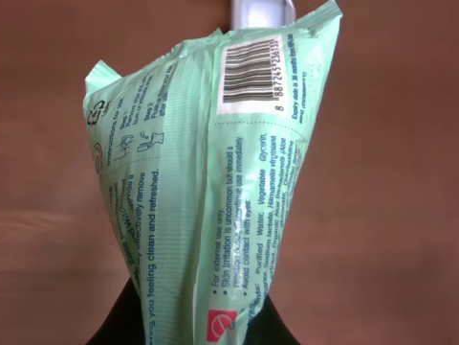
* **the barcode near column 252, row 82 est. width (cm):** 1.6
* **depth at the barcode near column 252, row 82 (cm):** 7.7
